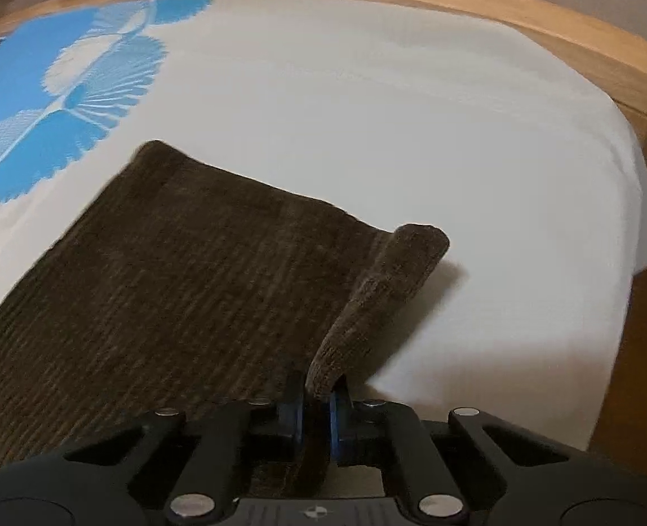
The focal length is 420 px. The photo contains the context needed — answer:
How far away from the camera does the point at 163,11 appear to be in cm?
43.0

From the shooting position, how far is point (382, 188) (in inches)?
8.69

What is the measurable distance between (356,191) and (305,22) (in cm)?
21.8

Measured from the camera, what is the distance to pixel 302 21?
0.342m

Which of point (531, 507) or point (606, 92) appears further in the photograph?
point (606, 92)

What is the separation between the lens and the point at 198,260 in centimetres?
18.9

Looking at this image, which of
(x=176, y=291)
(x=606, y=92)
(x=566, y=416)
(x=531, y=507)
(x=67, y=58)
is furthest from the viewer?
(x=67, y=58)

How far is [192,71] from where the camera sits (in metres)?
0.336

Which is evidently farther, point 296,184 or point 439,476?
point 296,184

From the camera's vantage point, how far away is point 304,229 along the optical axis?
18.8cm

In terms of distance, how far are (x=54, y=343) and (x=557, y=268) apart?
0.800 ft

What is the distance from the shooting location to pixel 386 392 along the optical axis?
0.161m

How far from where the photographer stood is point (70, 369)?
0.164 m

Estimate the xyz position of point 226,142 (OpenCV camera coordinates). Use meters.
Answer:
(-0.064, -0.080, 0.267)

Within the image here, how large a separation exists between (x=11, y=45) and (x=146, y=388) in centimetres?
88.9

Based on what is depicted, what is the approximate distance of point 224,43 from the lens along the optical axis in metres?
0.353

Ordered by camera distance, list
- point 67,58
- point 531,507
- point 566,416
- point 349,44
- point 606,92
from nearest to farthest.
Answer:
point 531,507
point 566,416
point 606,92
point 349,44
point 67,58

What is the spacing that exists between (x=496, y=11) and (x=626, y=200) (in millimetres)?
179

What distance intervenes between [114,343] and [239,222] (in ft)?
0.267

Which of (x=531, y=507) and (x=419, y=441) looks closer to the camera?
(x=531, y=507)

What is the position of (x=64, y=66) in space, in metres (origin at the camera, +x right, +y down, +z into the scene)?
(-0.338, -0.263, 0.434)

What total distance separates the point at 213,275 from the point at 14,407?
0.121 m

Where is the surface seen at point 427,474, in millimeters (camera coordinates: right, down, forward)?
(18, 36, 64)
